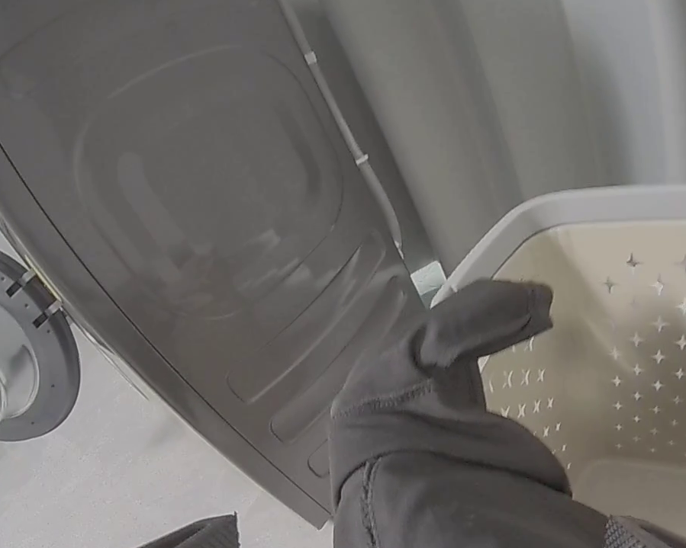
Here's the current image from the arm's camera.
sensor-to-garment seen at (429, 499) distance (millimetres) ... 121
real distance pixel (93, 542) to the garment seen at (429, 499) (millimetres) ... 1044
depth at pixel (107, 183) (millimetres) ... 346
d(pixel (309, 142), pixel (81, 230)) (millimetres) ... 285
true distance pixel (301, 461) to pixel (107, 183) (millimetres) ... 388
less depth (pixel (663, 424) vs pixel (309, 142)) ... pixel (663, 424)
